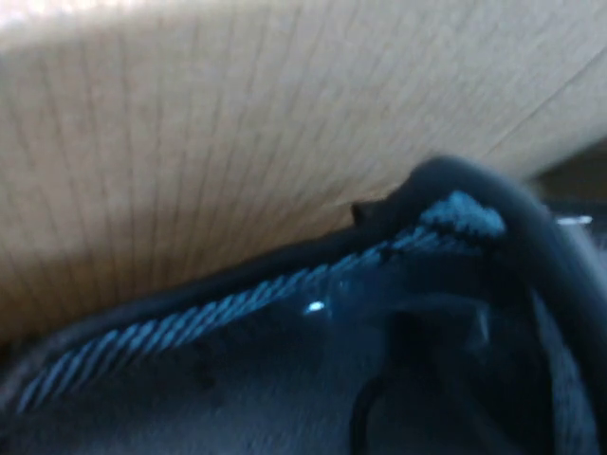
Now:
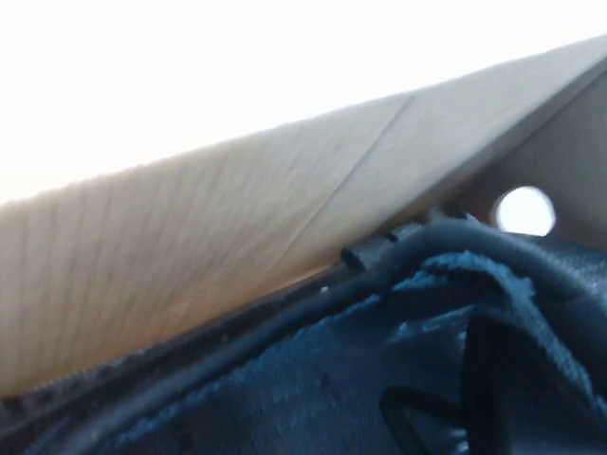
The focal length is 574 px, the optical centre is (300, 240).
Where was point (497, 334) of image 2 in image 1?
on the gripper
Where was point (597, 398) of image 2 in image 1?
on the gripper
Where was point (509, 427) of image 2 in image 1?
on the gripper
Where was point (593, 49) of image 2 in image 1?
out of view
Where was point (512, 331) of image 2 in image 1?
on the gripper
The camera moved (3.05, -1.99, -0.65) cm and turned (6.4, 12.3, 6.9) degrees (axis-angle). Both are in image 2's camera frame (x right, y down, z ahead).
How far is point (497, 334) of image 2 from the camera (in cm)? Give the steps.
Match in image 1: it moves with the camera, so can't triangulate
Depth by eye ≈ 9.9 cm
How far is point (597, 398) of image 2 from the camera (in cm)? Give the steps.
Match in image 1: it moves with the camera, so can't triangulate
Depth by eye ≈ 7.9 cm
